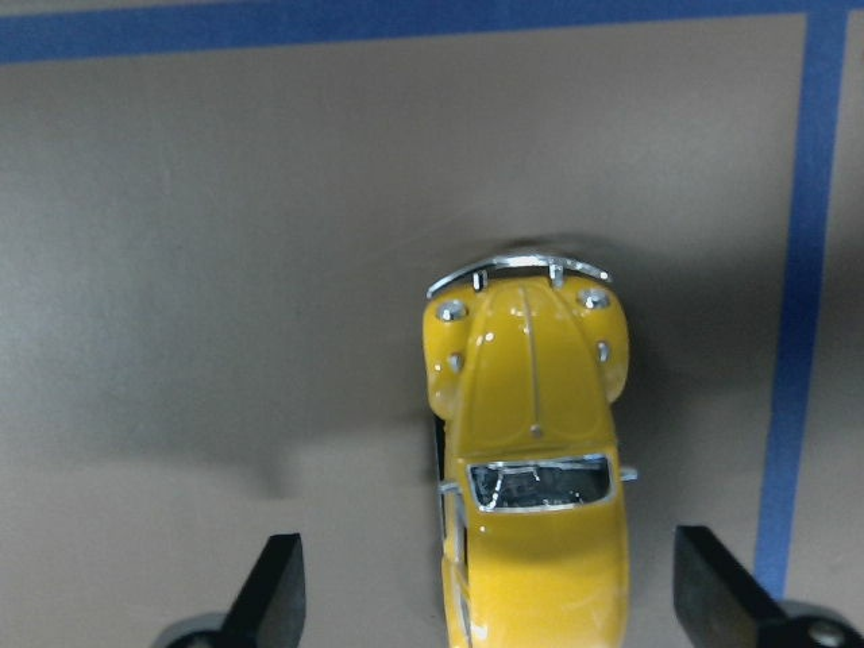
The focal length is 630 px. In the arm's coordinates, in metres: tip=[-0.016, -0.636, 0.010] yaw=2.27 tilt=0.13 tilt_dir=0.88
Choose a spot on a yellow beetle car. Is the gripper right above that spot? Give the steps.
Yellow beetle car: pixel (527, 347)
Where the gripper would land: (484, 551)
Gap right in the image ≈ 0.009 m
Gap up in the image ≈ 0.056 m
Image right, in the arm's axes = (cos(yaw), sin(yaw)) = (cos(2.27), sin(2.27)) = (-0.644, 0.765)
Image up, in the arm's axes = (-sin(yaw), cos(yaw)) = (-0.765, -0.644)
Move = gap right × image right + gap up × image up = 0.009 × (-0.644, 0.765) + 0.056 × (-0.765, -0.644) = (-0.049, -0.029) m
Goal = tip + move = (-0.016, -0.636) + (-0.049, -0.029) = (-0.065, -0.665) m
Length of the move = √((-0.049)² + (-0.029)²) = 0.057 m
Lined up (within 0.02 m)? 0.057 ≥ 0.02, so no
